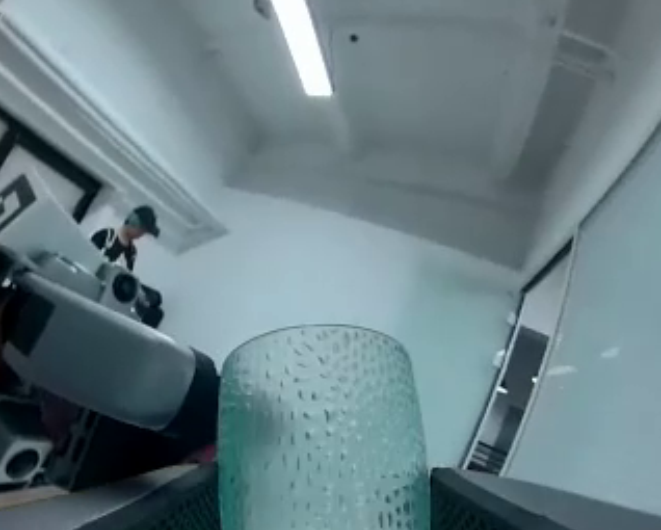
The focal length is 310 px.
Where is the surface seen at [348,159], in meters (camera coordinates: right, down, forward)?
(0.183, -1.106, 3.243)

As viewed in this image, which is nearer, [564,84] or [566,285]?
[566,285]

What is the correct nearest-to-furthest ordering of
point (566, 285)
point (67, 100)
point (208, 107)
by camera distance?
point (566, 285) < point (67, 100) < point (208, 107)

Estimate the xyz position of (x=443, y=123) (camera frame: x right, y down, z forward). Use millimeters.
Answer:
(1011, -1291, 2693)

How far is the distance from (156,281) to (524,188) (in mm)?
3796

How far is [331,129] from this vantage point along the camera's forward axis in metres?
3.229

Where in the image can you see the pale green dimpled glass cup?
[323,477]

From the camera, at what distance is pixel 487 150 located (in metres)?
2.727

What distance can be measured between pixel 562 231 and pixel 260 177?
9.384 ft

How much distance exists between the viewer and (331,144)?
133.44 inches

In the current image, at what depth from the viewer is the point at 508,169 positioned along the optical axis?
102.60 inches

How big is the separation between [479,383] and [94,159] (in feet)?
11.641

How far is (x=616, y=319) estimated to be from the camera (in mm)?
794

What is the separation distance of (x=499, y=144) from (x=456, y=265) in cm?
107.9

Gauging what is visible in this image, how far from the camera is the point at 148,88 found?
92.43 inches

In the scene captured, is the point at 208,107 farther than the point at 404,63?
Yes

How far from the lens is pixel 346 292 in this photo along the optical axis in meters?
2.630

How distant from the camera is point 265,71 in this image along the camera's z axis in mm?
2805
